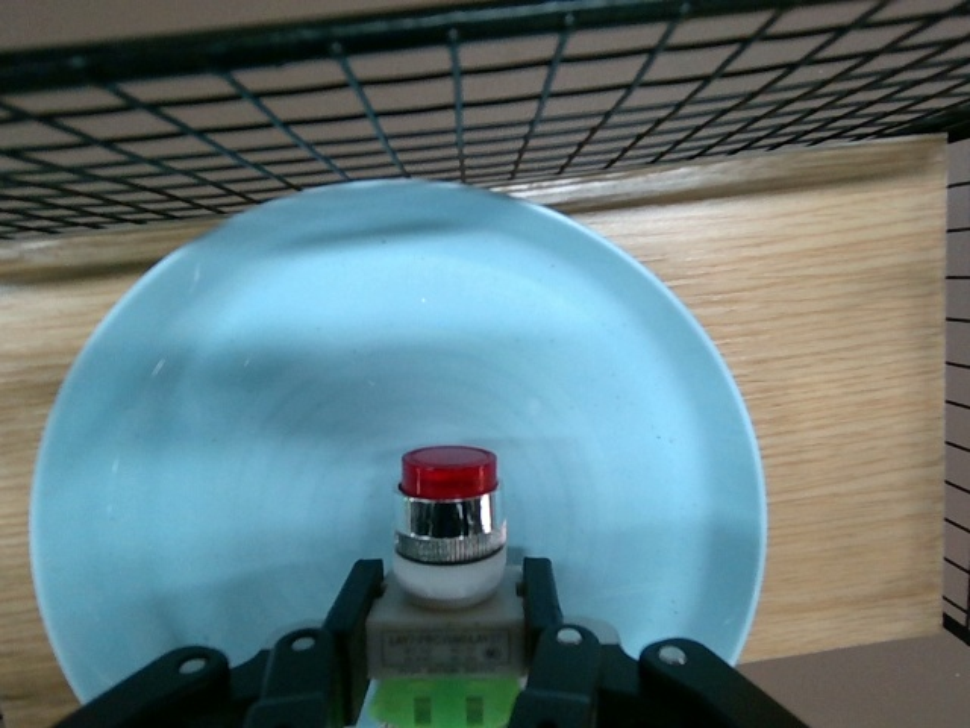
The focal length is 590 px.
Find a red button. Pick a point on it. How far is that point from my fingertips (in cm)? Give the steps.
Where the fingertips would meet: pixel (452, 593), depth ≈ 16.4 cm
Red button: pixel (446, 470), depth ≈ 13.8 cm
Forward = object depth - fingertip depth = 13.8 - 16.4 = -2.6 cm
Right of the fingertips ≈ 0.0 cm
Down from the fingertips ≈ -3.9 cm
Total distance = √(forward² + right² + down²) = √((-2.6)² + 0.0² + (-3.9)²) = 4.7 cm
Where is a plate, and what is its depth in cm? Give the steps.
Position in the image: (355, 325)
Edge pixels: (40, 452), (745, 408)
Apparent size = √((745 - 40)² + (452 - 408)²) = 706 px
Physical size ≈ 17.4 cm
Distance from the camera = focal length × physical size / apparent size = 590 × 17.4 / 706 = 14.5 cm
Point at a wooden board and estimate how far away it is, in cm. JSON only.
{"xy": [804, 254], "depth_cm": 15.8}
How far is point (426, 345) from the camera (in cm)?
15.2
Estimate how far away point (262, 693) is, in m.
0.096
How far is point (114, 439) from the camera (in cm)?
14.6
